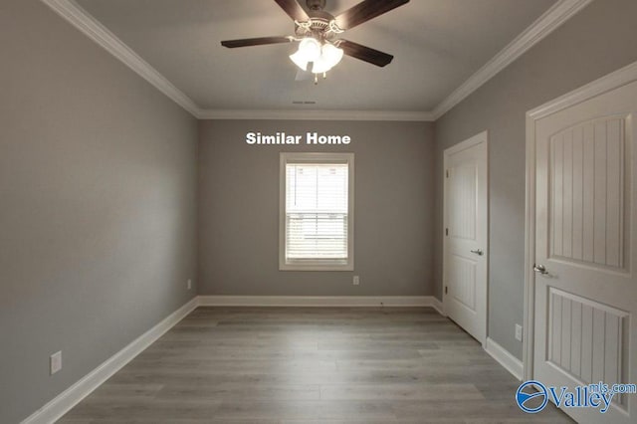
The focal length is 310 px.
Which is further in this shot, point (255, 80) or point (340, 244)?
point (340, 244)

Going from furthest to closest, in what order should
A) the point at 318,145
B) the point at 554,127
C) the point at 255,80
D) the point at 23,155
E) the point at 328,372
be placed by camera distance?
the point at 318,145 > the point at 255,80 > the point at 328,372 > the point at 554,127 > the point at 23,155

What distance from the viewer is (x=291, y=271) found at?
4.43 m

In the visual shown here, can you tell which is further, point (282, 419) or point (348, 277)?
point (348, 277)

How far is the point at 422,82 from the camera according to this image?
335cm

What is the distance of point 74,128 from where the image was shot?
7.07 ft

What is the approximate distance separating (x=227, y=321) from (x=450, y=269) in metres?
2.85

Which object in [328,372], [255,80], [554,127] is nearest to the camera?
[554,127]

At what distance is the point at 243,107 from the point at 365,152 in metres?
1.80

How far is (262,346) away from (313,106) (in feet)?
9.77

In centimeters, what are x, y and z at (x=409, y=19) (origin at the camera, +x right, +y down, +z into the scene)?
(66, -139, 224)

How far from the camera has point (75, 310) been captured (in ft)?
7.19

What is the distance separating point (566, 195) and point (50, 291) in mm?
3418

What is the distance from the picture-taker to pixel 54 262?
6.59 feet

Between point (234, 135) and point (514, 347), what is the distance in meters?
4.02

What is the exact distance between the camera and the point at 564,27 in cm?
210

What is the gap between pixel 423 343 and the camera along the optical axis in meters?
3.18

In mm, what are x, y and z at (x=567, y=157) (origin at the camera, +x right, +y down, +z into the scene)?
(1646, -358, 2049)

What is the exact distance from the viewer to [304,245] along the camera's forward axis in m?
4.43

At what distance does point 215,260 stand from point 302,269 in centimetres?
124

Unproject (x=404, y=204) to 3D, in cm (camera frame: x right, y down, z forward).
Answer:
(124, -11, 446)

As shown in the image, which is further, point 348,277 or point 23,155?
point 348,277

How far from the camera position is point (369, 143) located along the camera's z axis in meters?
4.44
